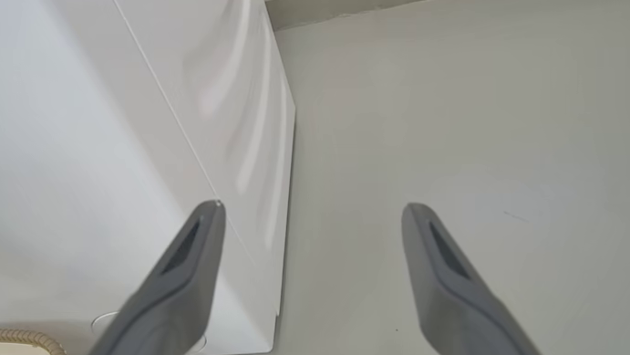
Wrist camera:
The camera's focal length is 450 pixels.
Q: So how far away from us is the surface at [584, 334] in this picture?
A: The depth is 400 millimeters.
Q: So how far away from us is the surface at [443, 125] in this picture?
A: The depth is 630 millimeters.
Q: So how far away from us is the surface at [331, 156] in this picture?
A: The depth is 639 millimeters.
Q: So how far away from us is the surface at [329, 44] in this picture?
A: The depth is 866 millimeters.
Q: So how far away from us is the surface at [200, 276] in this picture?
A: The depth is 84 millimeters.
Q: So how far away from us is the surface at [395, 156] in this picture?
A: The depth is 609 millimeters.
